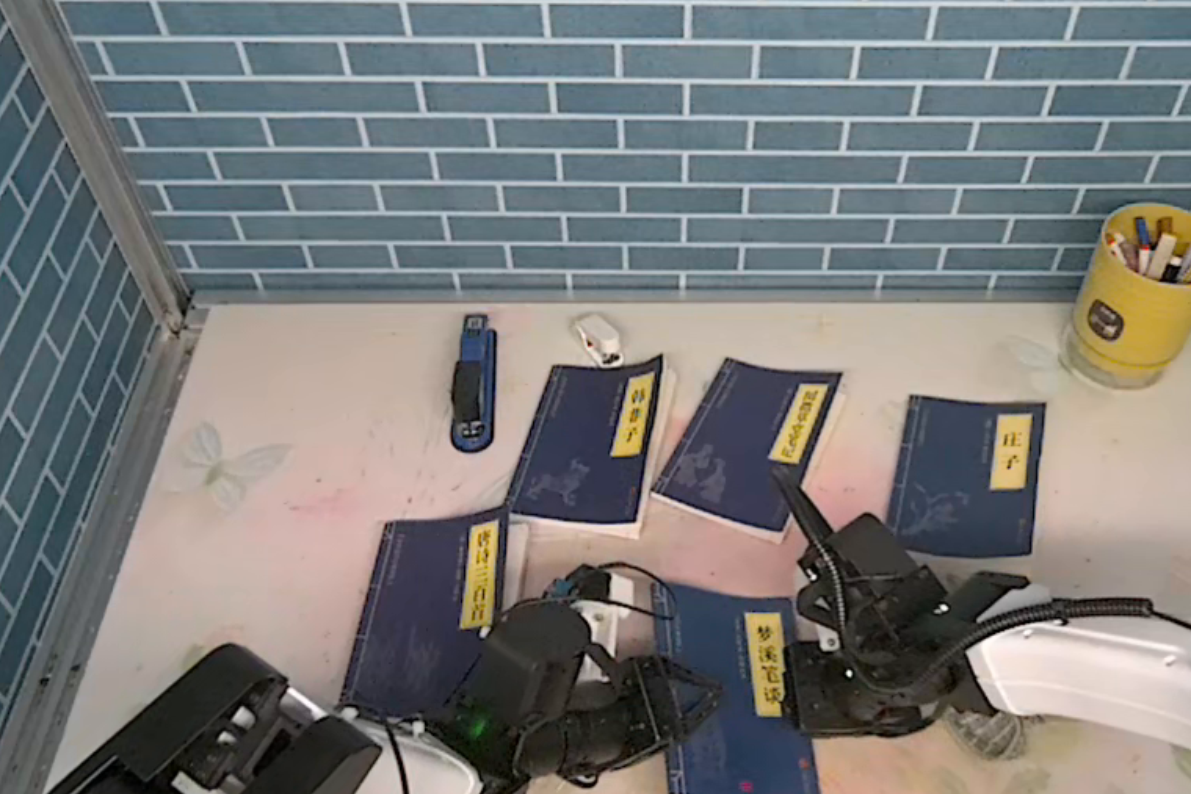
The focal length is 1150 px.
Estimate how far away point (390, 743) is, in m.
0.578
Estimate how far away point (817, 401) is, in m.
1.106
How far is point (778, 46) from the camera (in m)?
1.037
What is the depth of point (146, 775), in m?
0.488
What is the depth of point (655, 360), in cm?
112.0
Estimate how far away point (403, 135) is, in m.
1.110
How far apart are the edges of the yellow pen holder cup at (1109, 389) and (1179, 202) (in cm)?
19.1
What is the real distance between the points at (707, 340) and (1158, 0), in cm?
52.0
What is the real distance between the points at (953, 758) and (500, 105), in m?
0.702
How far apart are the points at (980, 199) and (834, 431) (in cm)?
28.8
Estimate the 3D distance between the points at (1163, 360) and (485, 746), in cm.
76.4
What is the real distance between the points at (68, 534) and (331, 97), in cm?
47.9
